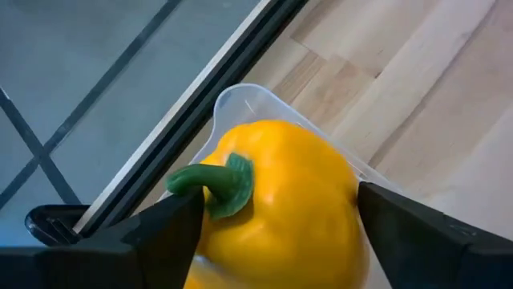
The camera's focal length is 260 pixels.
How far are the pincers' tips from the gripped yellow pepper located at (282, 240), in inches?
Approximately 1.1 in.
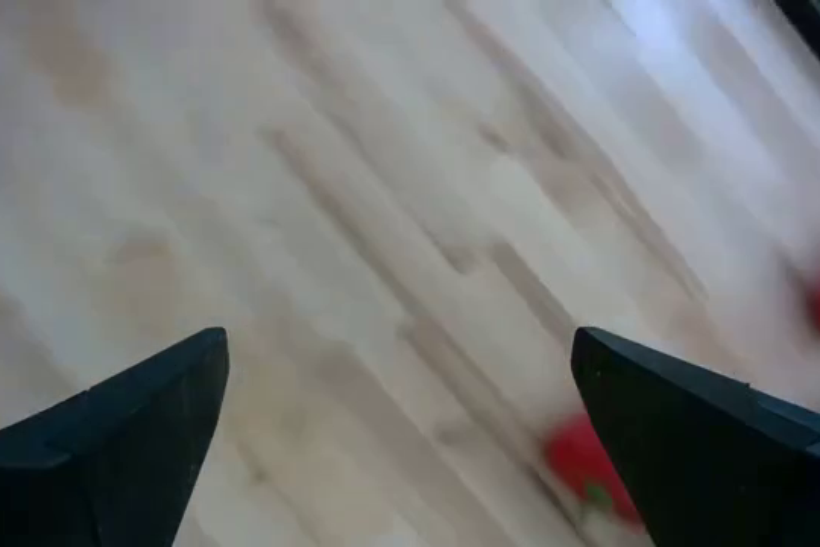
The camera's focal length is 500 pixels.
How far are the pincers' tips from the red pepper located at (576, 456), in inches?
Approximately 10.0 in.
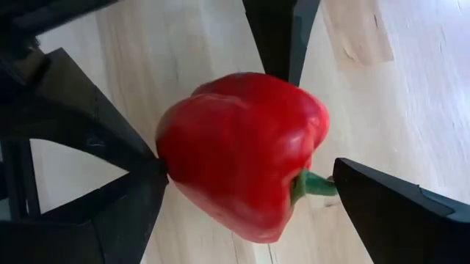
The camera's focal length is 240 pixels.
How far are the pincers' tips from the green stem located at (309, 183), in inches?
Approximately 0.9 in.
